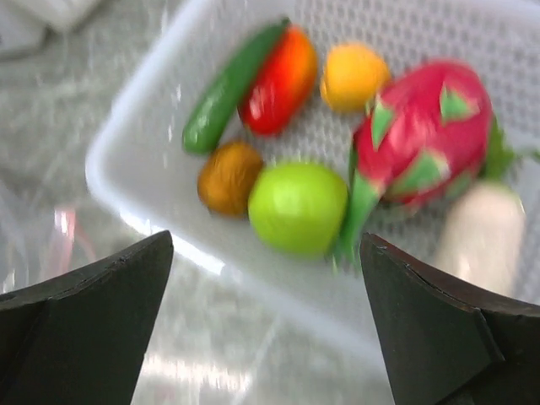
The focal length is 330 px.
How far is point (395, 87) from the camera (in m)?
0.24
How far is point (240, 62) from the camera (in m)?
0.29
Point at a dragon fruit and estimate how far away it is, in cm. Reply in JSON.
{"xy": [420, 139], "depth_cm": 22.2}
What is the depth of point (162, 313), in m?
0.30
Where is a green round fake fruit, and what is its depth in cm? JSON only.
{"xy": [297, 206], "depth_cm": 23.4}
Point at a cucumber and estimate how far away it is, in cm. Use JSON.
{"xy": [205, 126], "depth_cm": 28.1}
